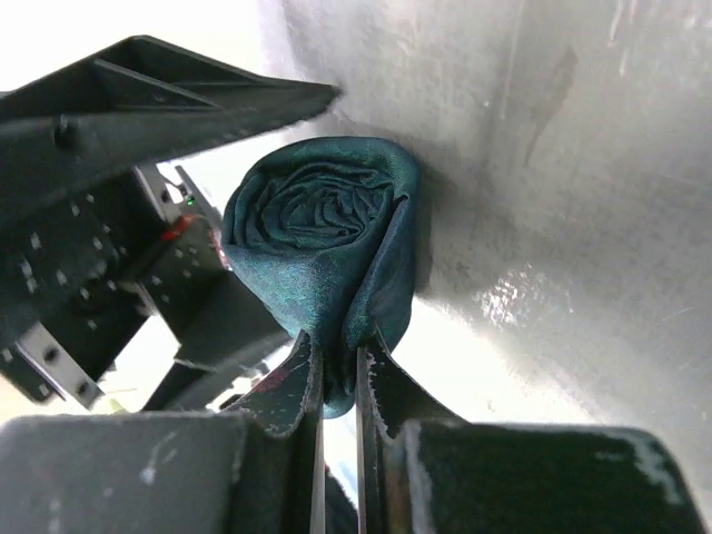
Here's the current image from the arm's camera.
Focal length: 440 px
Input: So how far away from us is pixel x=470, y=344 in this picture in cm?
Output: approximately 15.6 centimeters
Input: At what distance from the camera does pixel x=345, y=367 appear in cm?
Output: approximately 10.1 centimeters
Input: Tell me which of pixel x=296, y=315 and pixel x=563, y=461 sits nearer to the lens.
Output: pixel x=563, y=461
